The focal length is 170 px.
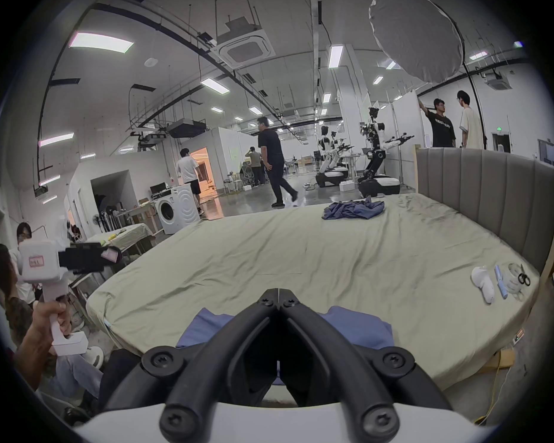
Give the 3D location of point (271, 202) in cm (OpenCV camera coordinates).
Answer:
(-11.7, -40.9, 367.5)

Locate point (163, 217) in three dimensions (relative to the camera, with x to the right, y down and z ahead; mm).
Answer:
(-2183, -75, 2779)

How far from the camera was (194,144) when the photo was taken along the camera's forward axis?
7.019m

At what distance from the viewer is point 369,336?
0.686 feet

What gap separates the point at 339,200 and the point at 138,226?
302.1cm

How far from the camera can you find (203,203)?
19.154ft

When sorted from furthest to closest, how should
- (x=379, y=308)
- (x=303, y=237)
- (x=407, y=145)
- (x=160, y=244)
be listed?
(x=407, y=145)
(x=160, y=244)
(x=303, y=237)
(x=379, y=308)

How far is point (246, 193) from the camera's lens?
18.862 ft

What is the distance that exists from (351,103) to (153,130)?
7.859m

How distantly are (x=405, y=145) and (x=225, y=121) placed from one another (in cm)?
786.7

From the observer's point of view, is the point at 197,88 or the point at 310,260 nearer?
the point at 310,260

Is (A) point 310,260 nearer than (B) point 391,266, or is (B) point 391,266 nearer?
(B) point 391,266

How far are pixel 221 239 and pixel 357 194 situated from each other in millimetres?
2864

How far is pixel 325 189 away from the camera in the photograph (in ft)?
12.784

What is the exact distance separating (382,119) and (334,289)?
430.9cm

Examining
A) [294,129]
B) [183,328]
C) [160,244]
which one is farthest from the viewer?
[294,129]

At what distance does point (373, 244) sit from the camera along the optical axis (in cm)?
55.9

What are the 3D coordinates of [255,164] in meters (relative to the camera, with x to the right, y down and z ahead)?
(-0.872, -2.331, 6.596)

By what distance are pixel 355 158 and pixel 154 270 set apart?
4552 millimetres

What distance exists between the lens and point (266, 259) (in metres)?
0.632

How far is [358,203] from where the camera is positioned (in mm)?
884

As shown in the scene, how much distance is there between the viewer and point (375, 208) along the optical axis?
2.714 feet
